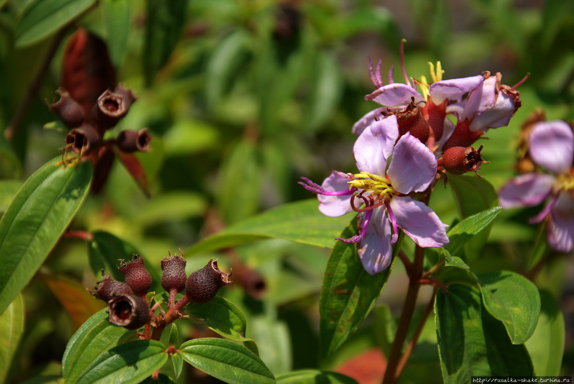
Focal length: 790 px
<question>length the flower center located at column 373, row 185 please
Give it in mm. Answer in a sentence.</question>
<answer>I'd guess 14 millimetres.</answer>
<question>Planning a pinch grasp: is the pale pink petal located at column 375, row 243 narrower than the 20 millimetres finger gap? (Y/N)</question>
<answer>Y</answer>
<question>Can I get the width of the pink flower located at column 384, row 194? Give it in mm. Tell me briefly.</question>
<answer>Somewhere near 45 millimetres.</answer>
